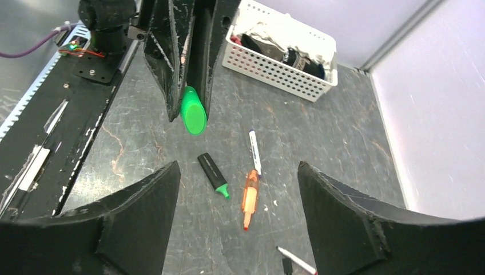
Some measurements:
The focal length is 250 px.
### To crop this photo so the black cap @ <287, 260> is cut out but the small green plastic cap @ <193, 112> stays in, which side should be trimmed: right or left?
Right

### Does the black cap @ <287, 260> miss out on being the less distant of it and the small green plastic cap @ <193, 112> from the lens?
Yes

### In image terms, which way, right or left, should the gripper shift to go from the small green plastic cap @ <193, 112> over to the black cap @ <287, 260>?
Right

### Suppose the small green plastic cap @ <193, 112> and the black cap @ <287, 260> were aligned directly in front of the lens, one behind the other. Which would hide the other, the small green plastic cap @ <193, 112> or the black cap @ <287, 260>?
The small green plastic cap

